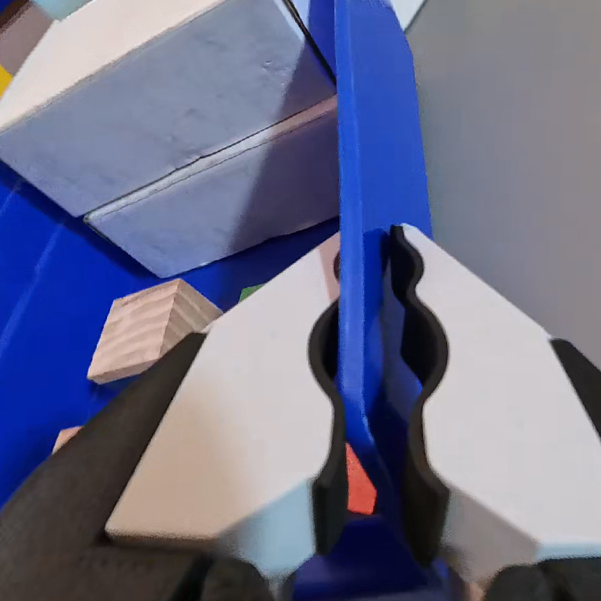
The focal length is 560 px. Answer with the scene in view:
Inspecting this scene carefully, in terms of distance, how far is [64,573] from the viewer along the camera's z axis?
6.6 centimetres

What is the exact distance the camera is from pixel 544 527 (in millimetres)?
63

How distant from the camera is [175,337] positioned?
23.7 centimetres

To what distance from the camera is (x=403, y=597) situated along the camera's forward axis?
16.7cm

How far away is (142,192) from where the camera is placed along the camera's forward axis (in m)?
0.269

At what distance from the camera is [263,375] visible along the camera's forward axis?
0.290ft

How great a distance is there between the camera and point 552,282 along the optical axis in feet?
0.695
